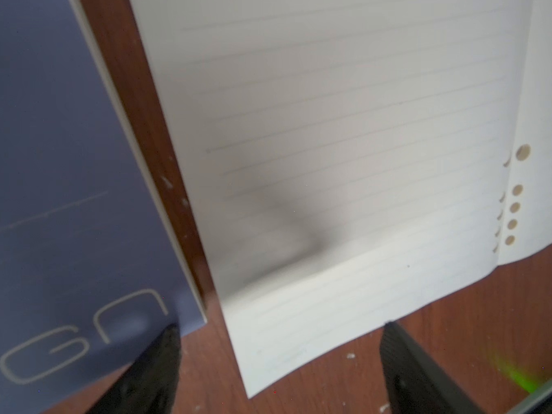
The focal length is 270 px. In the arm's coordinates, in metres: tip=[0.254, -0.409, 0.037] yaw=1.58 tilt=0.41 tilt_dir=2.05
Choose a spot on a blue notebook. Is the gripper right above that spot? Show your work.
Blue notebook: at (6, 137)
Going straight down, the gripper lands at: (270, 293)
Error right in the image ≈ -0.069 m
Error up in the image ≈ 0.065 m
Image right, in the arm's axes = (cos(yaw), sin(yaw)) = (cos(1.58), sin(1.58)) = (-0.009, 1.000)
Image up, in the arm's axes = (-sin(yaw), cos(yaw)) = (-1.000, -0.009)
Move = error right × image right + error up × image up = -0.069 × (-0.009, 1.000) + 0.065 × (-1.000, -0.009) = (-0.064, -0.070) m
Target = tip + move = (0.254, -0.409) + (-0.064, -0.070) = (0.190, -0.479) m
Length of the move = √((-0.064)² + (-0.070)²) = 0.095 m
Lined up (within 0.02 m)? 0.095 ≥ 0.02, so no
